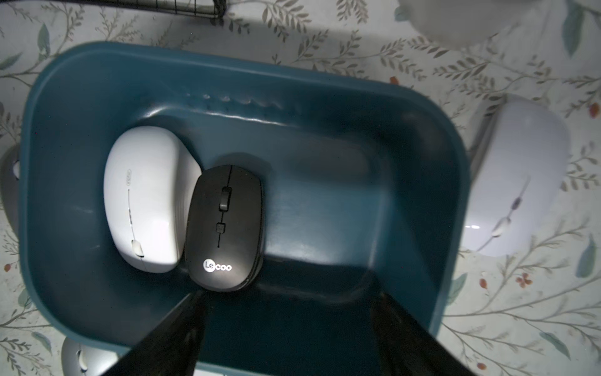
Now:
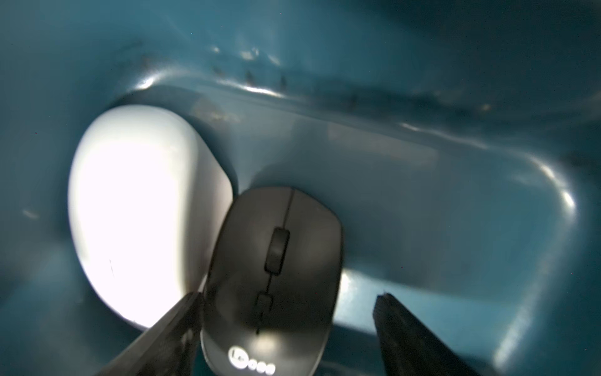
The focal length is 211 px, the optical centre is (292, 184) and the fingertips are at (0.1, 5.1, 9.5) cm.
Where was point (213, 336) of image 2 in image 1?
[193, 257]
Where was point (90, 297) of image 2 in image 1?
[113, 252]
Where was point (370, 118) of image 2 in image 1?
[277, 124]
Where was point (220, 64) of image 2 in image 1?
[192, 102]
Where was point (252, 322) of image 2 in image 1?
[214, 241]
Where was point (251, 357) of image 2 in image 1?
[216, 263]
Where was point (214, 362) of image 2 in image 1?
[196, 277]
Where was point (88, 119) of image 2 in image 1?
[115, 136]
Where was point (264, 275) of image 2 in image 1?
[219, 213]
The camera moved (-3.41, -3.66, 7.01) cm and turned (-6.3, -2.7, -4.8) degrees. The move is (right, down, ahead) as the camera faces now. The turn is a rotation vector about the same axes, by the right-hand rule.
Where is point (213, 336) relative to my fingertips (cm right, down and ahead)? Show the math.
Same point in image 1: (193, 257)
Lens distortion: small
Without the rotation = (193, 257) rotated by (6.3, 2.7, 4.8) degrees = (203, 223)
Parallax in y = 223 - 336 = -113 px
Pixels from centre = 223 - 184 = 39 px
Depth = (focal length · move down - pixels from centre · move ahead) / parallax = (211 · (-3.66) - 39 · 7.01) / (-113) = (-772.26 - 273.39) / (-113) = -1045.65 / (-113) = 9.3 cm
Right of the camera ≈ -3.4 cm
Down from the camera ≈ 6.3 cm
Offset = (right, down, depth) - fingertips = (-3.4, 6.3, 9.3) - (0.1, 5.1, 9.5) = (-3.5, 1.2, -0.2) cm
If I closed now, would that point be between the fingertips? maybe
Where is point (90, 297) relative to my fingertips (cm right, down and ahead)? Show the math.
Same point in image 1: (113, 252)
Lens distortion: small
Without the rotation = (113, 252) rotated by (6.3, 2.7, 4.8) degrees = (130, 211)
Parallax in y = 211 - 297 = -86 px
Pixels from centre = 211 - 184 = 27 px
Depth = (focal length · move down - pixels from centre · move ahead) / parallax = (211 · (-3.66) - 27 · 7.01) / (-86) = (-772.26 - 189.27) / (-86) = -961.53 / (-86) = 11.2 cm
Right of the camera ≈ -10.7 cm
Down from the camera ≈ 5.6 cm
Offset = (right, down, depth) - fingertips = (-10.7, 5.6, 11.2) - (0.1, 5.1, 9.5) = (-10.8, 0.5, 1.7) cm
If I closed now, would that point be between the fingertips? no
